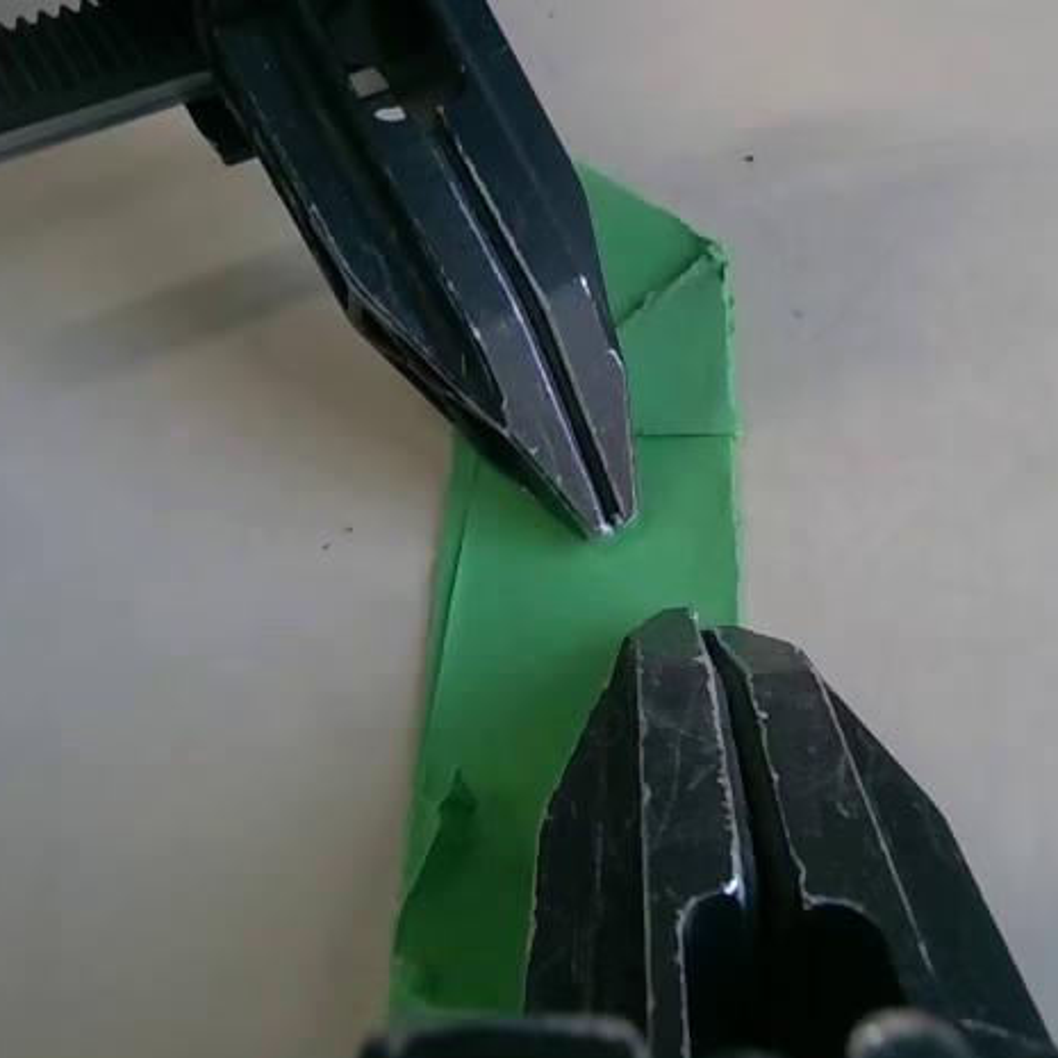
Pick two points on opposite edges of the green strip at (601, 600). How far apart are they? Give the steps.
True size ≈ 3.9 cm
Opposite edges: (434, 582), (737, 615)
Size in pixels = √((737 − 434)² + (615 − 582)²) = 305 px
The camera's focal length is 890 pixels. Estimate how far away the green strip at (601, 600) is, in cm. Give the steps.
Distance = focal length × true size ÷ size in pixels = 890 × 3.9 ÷ 305 = 11.4 cm
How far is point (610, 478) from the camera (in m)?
0.110
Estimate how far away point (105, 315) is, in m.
0.139
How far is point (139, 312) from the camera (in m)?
0.138
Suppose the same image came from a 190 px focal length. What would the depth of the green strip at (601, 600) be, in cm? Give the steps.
Distance = focal length × true size ÷ size in pixels = 190 × 3.9 ÷ 305 = 2.4 cm
